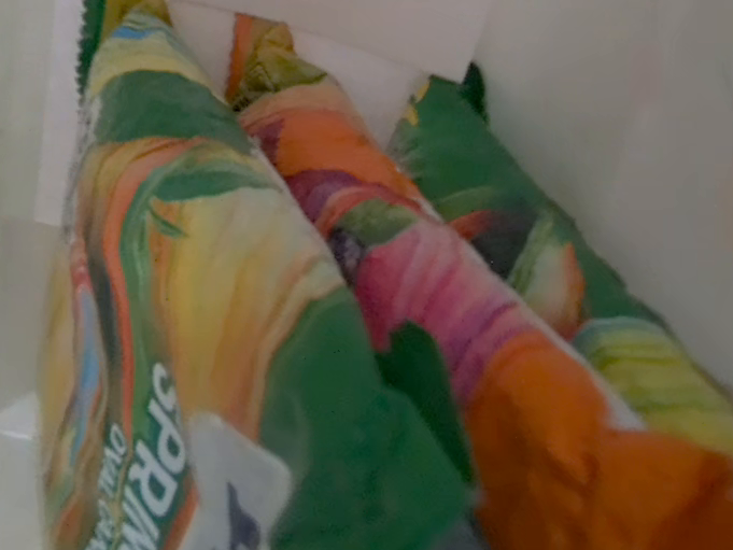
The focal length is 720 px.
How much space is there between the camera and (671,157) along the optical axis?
162mm

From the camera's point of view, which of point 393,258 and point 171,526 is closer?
point 171,526

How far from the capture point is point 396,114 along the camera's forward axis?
0.649ft

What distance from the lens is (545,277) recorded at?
0.156m

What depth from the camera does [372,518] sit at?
8.2cm

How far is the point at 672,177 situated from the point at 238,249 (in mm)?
98

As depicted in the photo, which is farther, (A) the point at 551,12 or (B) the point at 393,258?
(A) the point at 551,12

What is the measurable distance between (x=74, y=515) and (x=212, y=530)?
0.045m

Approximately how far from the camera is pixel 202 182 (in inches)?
4.73

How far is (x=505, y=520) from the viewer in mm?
96

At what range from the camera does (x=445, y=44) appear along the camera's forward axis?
0.628 feet

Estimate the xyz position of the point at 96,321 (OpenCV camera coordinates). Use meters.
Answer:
(-0.052, 0.008, 0.133)

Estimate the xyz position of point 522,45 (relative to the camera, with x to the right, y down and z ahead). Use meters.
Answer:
(0.037, -0.053, 0.182)

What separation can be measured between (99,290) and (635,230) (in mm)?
114

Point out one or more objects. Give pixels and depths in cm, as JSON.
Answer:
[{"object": "green-yellow packet", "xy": [145, 329], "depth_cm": 11.6}]

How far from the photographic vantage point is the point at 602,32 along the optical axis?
0.169m

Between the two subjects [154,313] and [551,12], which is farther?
[551,12]

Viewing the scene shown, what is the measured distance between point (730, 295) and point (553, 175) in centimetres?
4.4
